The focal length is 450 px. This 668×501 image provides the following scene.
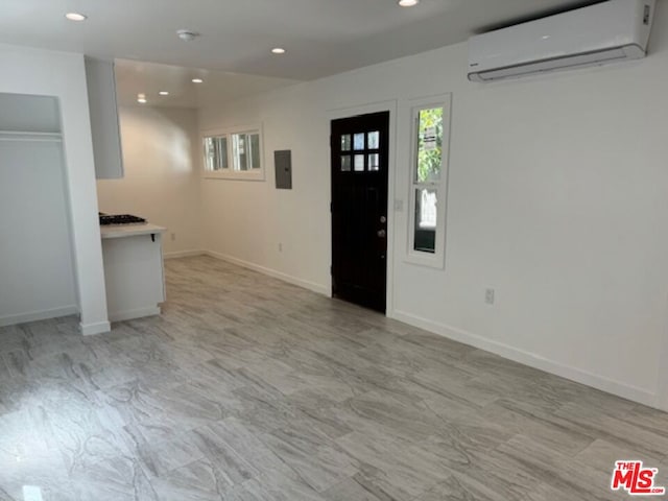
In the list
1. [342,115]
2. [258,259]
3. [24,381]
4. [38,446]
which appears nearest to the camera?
[38,446]

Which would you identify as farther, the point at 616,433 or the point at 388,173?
the point at 388,173

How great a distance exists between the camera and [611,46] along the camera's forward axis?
2.63 meters

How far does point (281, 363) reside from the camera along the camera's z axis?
3.57m

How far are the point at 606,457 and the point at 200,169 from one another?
23.9 feet

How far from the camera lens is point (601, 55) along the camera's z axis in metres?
2.74

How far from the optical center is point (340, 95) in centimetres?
491

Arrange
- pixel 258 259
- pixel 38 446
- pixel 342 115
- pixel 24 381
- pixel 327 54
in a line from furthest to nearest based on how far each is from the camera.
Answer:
pixel 258 259
pixel 342 115
pixel 327 54
pixel 24 381
pixel 38 446

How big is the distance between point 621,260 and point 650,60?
1.23 metres

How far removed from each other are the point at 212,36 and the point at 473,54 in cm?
195

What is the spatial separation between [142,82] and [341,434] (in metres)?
4.82

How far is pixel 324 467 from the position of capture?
7.59 feet

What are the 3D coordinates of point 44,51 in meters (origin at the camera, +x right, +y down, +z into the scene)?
(-2.41, -1.65, 3.73)

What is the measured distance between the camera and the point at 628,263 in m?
2.91

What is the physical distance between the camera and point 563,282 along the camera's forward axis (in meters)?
3.25

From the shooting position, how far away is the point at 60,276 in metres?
4.75

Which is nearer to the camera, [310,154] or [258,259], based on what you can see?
[310,154]

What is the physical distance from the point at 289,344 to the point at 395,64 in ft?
9.13

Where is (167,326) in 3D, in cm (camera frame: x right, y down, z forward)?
(-166, 76, 448)

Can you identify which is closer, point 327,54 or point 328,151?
point 327,54

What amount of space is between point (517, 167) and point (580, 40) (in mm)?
949

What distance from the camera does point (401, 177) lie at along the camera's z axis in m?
4.33

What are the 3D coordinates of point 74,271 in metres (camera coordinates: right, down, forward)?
(-2.76, 0.23, 4.77)
